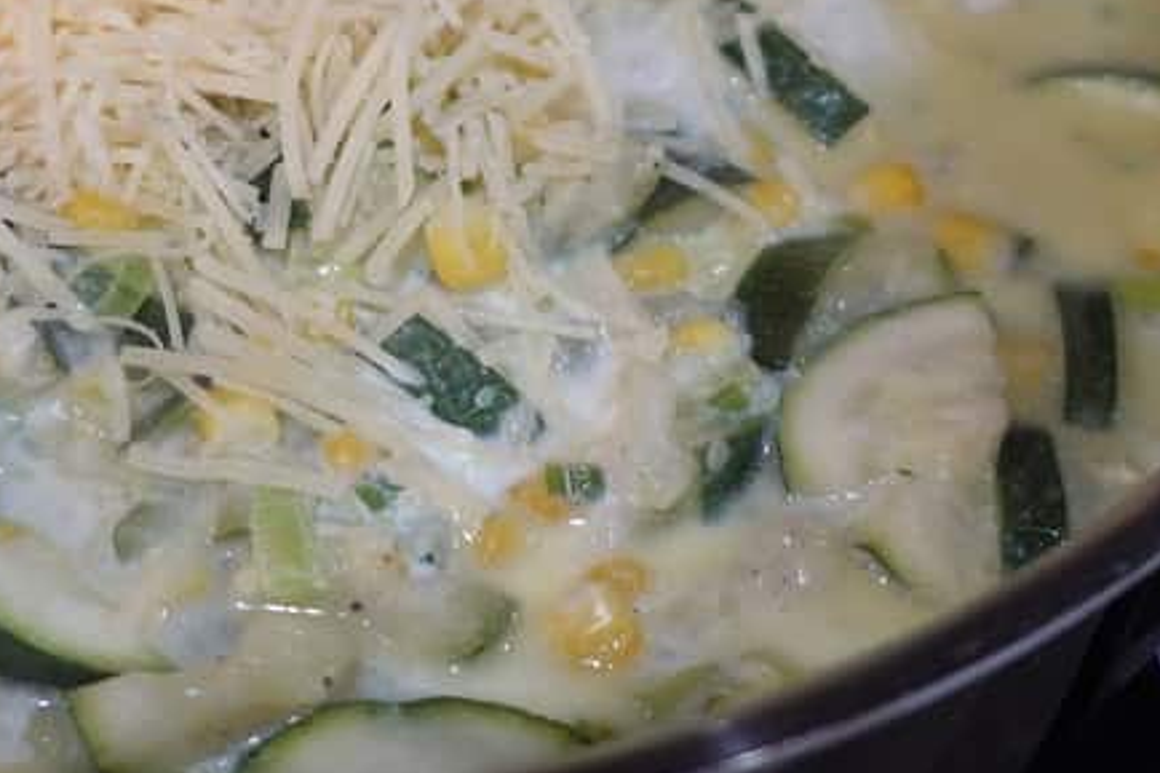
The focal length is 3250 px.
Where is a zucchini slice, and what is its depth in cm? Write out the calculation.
Position in the image: (394, 750)
Endpoints: (239, 768), (578, 734)
Span in pixels = sqrt((578 - 239)^2 + (768 - 734)^2) = 341 px
True span ≈ 3.8 cm
Distance from the camera = focal length * true span / span in pixels = 3250 * 3.8 / 341 = 36.2 cm
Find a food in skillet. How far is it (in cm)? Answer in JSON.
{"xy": [148, 148], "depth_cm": 42.0}
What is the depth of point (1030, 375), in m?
0.420
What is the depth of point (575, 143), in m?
0.426
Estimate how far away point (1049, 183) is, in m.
0.447
